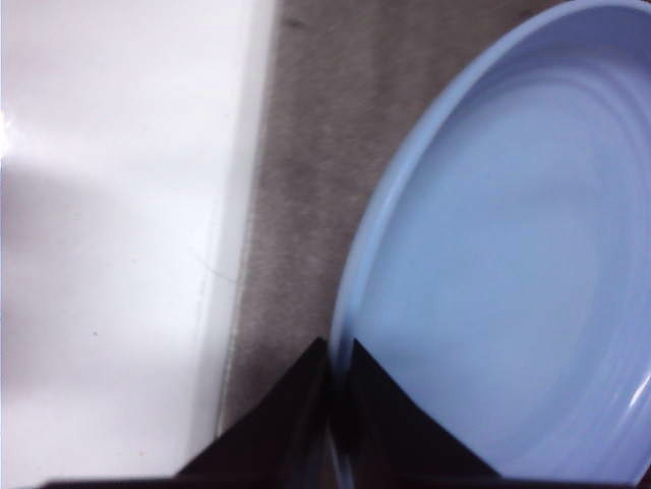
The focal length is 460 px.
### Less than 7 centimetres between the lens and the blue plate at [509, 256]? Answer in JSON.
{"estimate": false}

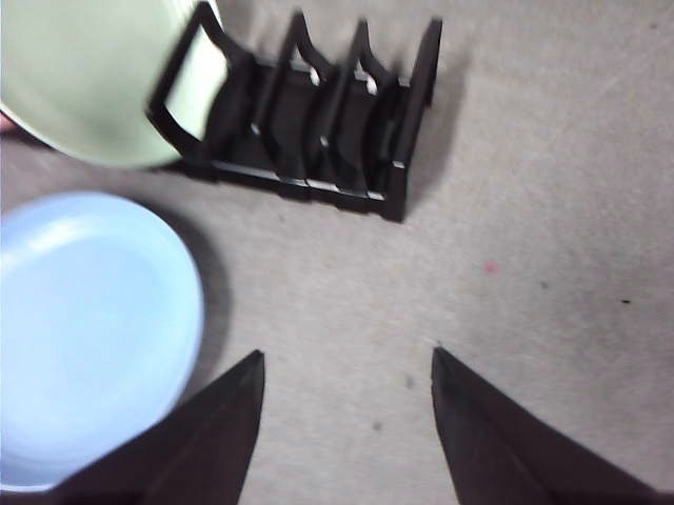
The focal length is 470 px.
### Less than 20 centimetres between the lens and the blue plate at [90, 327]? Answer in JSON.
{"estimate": false}

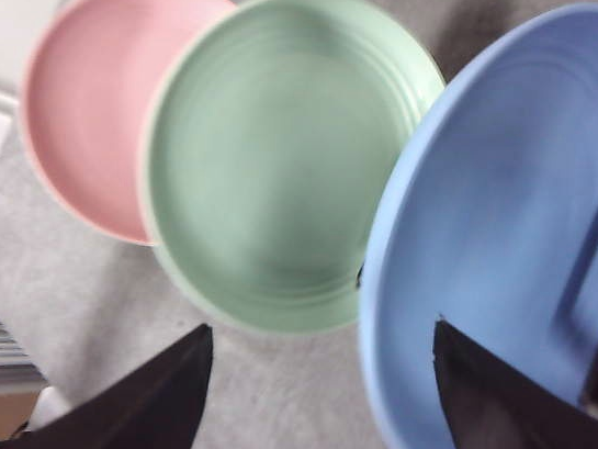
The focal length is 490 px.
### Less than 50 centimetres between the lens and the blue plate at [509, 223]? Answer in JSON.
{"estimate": true}

